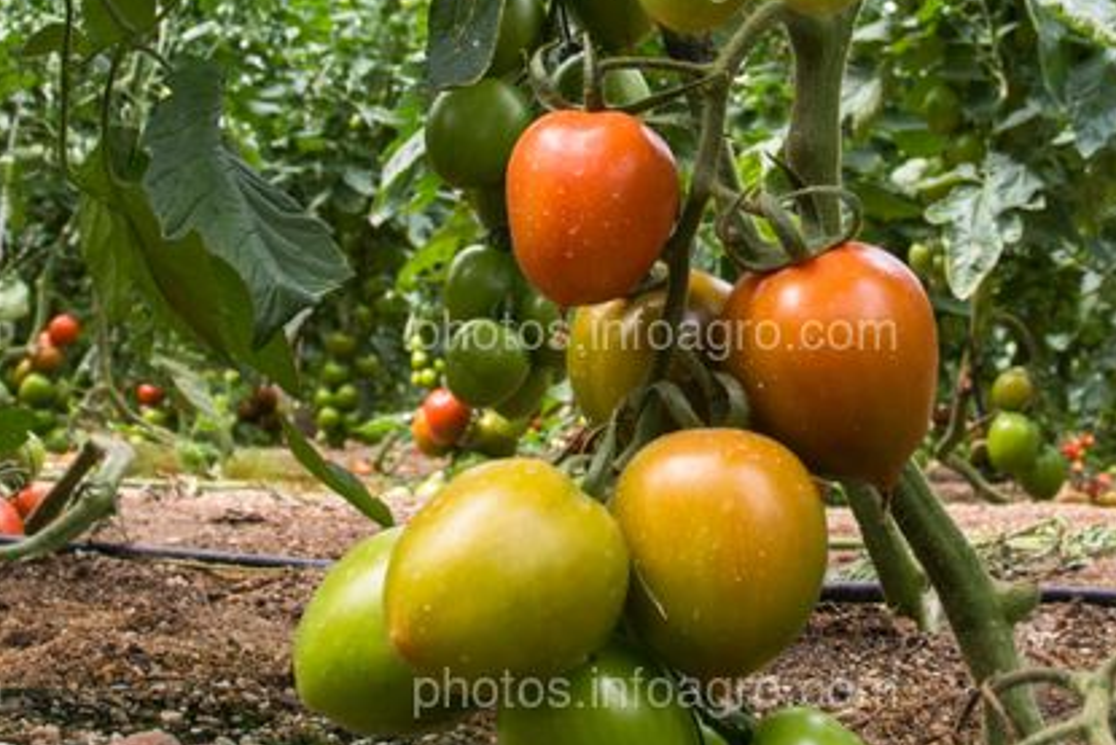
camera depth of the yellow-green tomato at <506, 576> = 80.3 centimeters
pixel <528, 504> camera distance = 81.9 centimeters
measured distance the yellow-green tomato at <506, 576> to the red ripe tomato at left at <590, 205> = 12.0 centimeters
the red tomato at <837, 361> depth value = 85.1 centimeters
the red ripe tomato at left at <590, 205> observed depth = 85.3 centimeters
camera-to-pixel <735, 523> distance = 81.5 centimeters
